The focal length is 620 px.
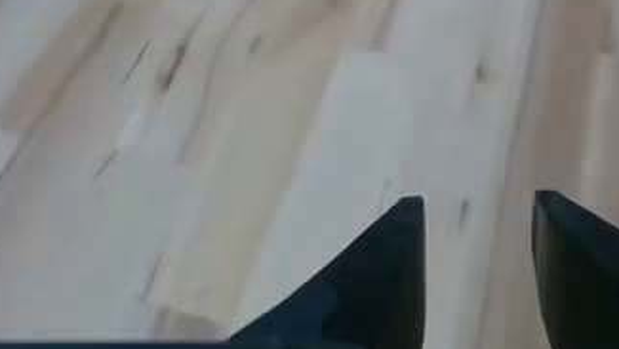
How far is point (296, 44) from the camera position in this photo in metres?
0.33

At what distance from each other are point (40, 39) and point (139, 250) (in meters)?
0.14

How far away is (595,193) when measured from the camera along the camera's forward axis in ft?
0.87

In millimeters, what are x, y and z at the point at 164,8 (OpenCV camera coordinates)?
(-78, -91, 349)

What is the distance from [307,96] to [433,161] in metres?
0.07

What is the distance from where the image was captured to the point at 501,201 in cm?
27.1

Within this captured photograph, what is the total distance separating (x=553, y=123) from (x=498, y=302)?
3.65 inches

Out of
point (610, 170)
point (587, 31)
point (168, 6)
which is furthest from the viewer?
point (168, 6)

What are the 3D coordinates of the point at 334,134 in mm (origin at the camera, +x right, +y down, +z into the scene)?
(13, -19, 298)

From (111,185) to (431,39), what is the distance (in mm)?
171

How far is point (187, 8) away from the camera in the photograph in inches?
13.67

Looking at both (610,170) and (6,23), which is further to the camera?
(6,23)

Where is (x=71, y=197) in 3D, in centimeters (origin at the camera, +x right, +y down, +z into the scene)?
(-10.5, 0.9, 30.4)

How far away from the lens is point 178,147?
30.7cm

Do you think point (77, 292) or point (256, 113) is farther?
point (256, 113)

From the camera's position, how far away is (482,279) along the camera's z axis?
10.11 inches

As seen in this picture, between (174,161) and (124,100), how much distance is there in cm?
4.7

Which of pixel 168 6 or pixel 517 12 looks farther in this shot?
pixel 168 6

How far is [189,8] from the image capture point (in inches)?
13.66

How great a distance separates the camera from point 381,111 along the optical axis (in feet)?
0.99

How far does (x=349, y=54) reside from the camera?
31.9 centimetres

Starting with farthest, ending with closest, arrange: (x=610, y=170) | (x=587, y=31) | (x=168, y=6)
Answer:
(x=168, y=6), (x=587, y=31), (x=610, y=170)

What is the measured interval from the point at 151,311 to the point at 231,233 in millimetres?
44
